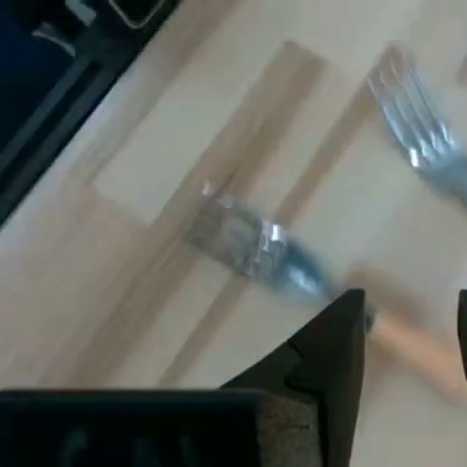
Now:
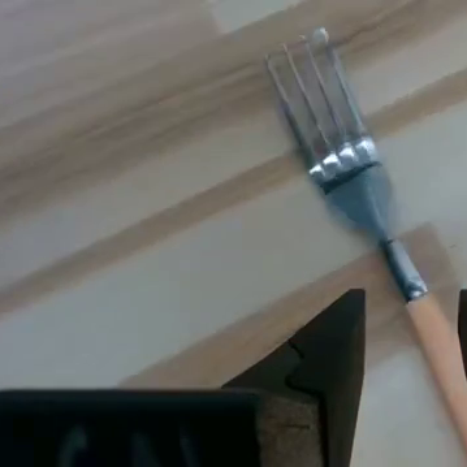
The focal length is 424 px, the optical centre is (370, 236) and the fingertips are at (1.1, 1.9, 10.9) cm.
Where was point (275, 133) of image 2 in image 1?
[215, 269]
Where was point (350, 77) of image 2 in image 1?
[247, 200]
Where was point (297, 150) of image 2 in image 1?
[236, 272]
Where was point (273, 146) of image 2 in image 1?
[219, 278]
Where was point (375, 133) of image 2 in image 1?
[285, 223]
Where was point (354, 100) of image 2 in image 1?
[259, 211]
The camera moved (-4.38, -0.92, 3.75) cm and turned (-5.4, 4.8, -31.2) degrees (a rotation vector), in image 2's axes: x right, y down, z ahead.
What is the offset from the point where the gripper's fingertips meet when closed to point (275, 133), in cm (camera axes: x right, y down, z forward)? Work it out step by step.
In image 1: (215, 269)
Lens distortion: small
Without the rotation = (215, 269) rotated by (5.4, -4.8, 31.2) degrees = (190, 133)
Disparity in x = 190 − 275 = -85 px
Pixels from centre = 190 − 370 = -180 px
Depth = (focal length × move right − pixels from centre × move ahead) ÷ disparity = (424 × (-4.38) − (-180) × 3.75) ÷ (-85) = (-1857.12 − (-675)) ÷ (-85) = -1182.12 ÷ (-85) = 13.9 cm
Right of the camera = (x − centre x) × depth ÷ focal length = (275 − 370) × 13.9 ÷ 424 = -3.1 cm
Down from the camera = (y − centre y) × depth ÷ focal length = (133 − 236) × 13.9 ÷ 424 = -3.4 cm
From the fingertips = (right, down, depth) − fingertips = (-3.1, -3.4, 13.9) − (1.1, 1.9, 10.9) = (-4.2, -5.3, 3.0) cm
Between the fingers? no
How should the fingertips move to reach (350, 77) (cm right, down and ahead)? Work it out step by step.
In image 1: (247, 200)
Lens distortion: small
Without the rotation = (247, 200) rotated by (5.4, -4.8, 31.2) degrees = (256, 88)
Disparity in x = 256 − 350 = -94 px
Pixels from centre = 256 − 370 = -114 px
Depth = (focal length × move right − pixels from centre × move ahead) ÷ disparity = (424 × (-4.38) − (-114) × 3.75) ÷ (-94) = (-1857.12 − (-427.5)) ÷ (-94) = -1429.62 ÷ (-94) = 15.2 cm
Right of the camera = (x − centre x) × depth ÷ focal length = (350 − 370) × 15.2 ÷ 424 = -0.7 cm
Down from the camera = (y − centre y) × depth ÷ focal length = (77 − 236) × 15.2 ÷ 424 = -5.7 cm
From the fingertips = (right, down, depth) − fingertips = (-0.7, -5.7, 15.2) − (1.1, 1.9, 10.9) = (-1.8, -7.6, 4.3) cm
Between the fingers? no
